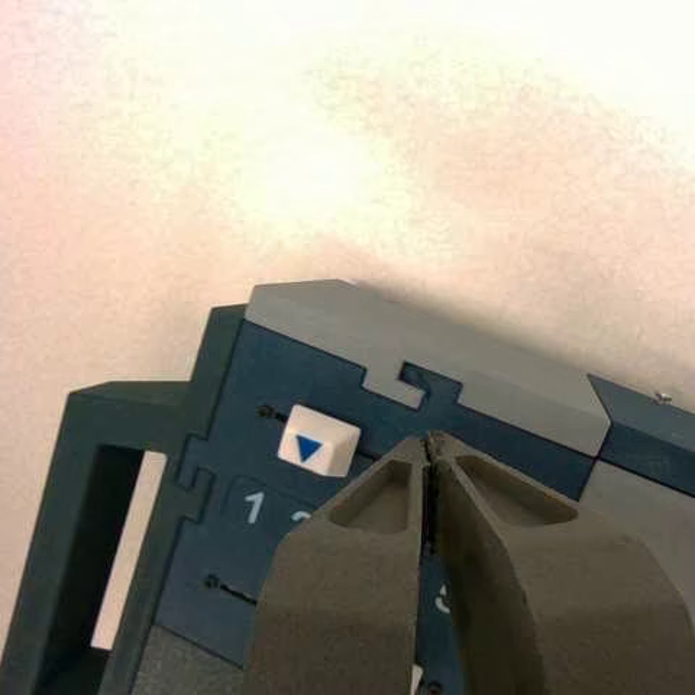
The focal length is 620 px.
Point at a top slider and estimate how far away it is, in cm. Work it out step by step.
Position in the image: (320, 442)
Endpoints: (284, 430), (353, 456)
Size in pixels = sqrt((353 - 284)**2 + (456 - 430)**2) = 74 px
Actual size ~ 1.9 cm
Depth = focal length * actual size / size in pixels = 620 * 1.9 / 74 = 15.9 cm
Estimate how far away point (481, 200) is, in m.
0.24
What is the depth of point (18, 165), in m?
0.28
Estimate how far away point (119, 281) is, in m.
0.28
